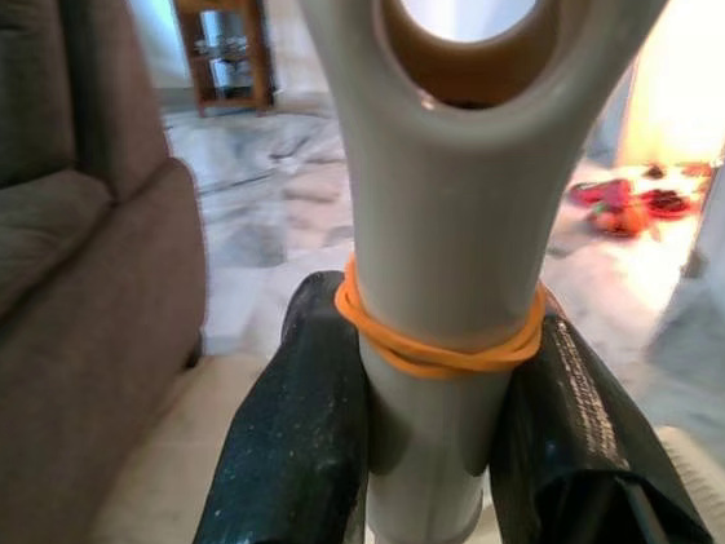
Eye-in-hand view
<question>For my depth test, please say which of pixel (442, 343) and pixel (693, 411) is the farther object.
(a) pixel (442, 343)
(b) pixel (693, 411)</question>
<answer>b</answer>
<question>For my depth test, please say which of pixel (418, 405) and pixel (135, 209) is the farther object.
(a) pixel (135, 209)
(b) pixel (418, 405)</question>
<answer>a</answer>
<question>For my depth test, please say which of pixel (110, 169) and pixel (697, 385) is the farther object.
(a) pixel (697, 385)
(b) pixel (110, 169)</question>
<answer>a</answer>
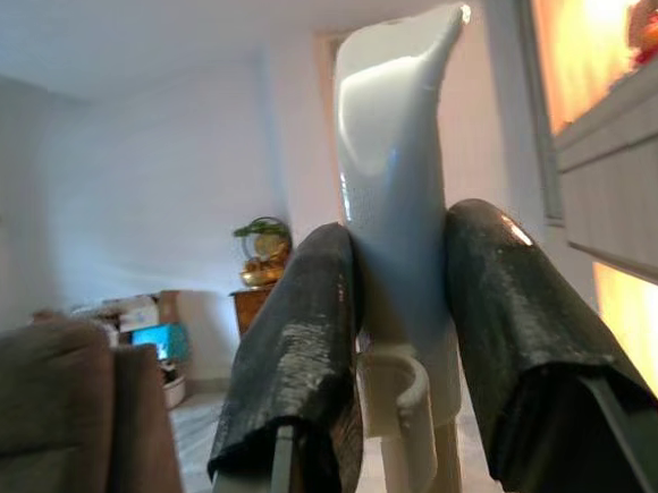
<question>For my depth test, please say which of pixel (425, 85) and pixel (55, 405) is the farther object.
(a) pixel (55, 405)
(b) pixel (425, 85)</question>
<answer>a</answer>
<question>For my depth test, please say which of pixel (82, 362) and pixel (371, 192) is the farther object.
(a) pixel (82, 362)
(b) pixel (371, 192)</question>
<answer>a</answer>
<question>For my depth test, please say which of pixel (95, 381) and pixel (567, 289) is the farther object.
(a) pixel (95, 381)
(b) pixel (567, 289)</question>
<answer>a</answer>
